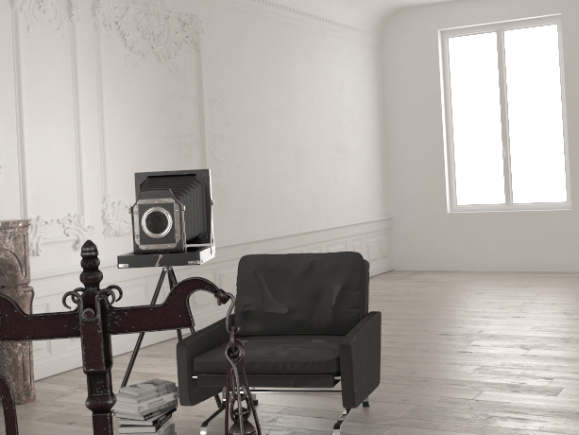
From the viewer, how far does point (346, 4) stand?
35.8ft

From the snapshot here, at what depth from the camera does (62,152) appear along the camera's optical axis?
22.1ft

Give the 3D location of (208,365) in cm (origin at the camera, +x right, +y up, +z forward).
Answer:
(-43, -78, 449)

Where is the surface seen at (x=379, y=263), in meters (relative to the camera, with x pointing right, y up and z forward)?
(1.28, -0.65, 11.92)

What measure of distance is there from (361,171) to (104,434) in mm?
10549

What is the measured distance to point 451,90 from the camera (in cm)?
1187

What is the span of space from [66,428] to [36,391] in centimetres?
109

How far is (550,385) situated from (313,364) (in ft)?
6.43

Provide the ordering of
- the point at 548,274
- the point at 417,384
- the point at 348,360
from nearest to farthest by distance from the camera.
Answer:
the point at 348,360 → the point at 417,384 → the point at 548,274

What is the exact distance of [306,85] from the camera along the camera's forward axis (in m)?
10.2

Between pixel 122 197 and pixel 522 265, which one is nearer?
pixel 122 197

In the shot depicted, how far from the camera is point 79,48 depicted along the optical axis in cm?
692

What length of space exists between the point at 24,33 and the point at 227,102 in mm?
2708

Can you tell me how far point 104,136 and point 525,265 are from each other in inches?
257

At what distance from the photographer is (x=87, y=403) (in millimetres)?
1065

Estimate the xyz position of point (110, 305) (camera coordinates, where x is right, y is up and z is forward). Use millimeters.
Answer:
(-224, -110, 1066)

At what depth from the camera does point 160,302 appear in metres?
7.75

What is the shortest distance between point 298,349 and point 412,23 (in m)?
8.43

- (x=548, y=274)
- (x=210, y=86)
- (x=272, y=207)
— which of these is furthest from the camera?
(x=548, y=274)

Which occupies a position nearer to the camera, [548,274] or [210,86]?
[210,86]

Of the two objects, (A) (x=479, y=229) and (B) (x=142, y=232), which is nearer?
(B) (x=142, y=232)

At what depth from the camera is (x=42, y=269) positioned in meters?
6.56

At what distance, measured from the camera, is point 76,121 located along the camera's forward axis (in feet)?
22.5
